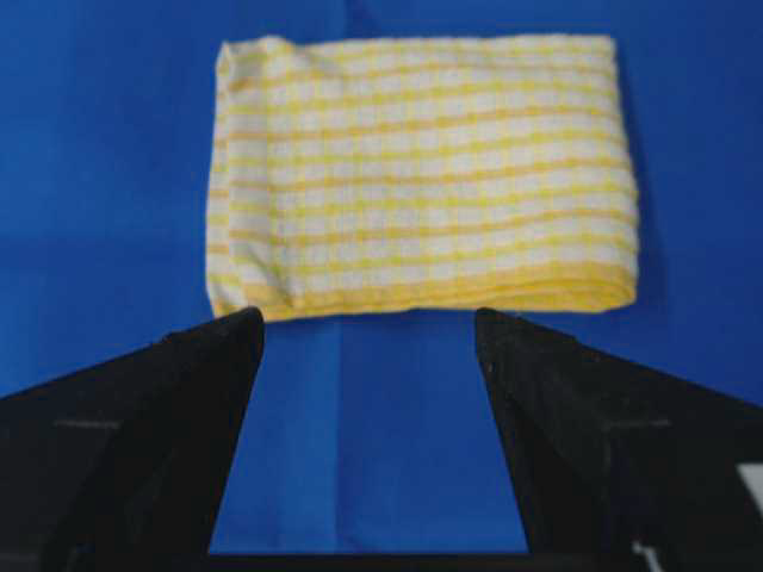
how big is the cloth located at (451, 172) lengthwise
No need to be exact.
19 centimeters.
